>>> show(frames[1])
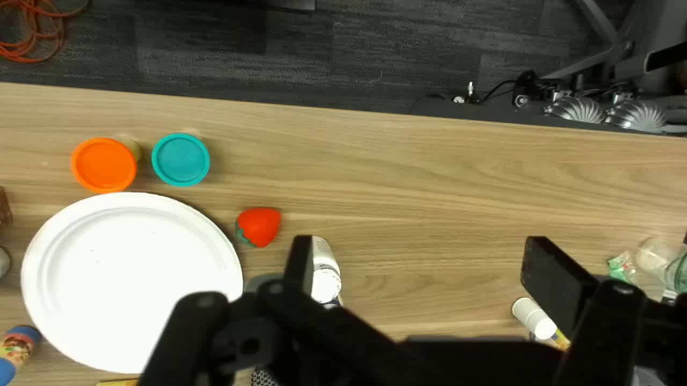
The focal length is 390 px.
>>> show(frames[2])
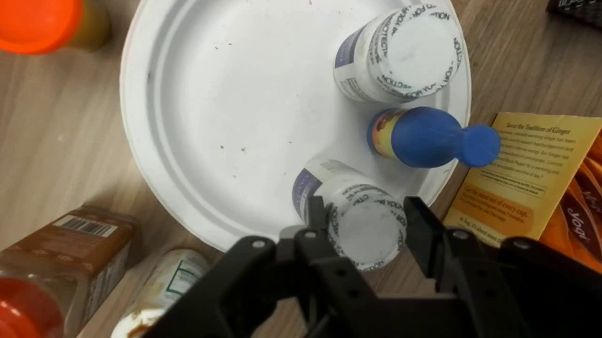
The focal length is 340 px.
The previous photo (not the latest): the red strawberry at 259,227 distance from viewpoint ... 0.42 meters.
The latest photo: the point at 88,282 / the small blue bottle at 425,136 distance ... 0.18 meters.
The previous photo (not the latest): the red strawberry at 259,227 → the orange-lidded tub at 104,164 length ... 0.15 meters.
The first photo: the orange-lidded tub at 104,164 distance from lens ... 0.36 meters.
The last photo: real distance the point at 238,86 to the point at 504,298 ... 0.19 meters.
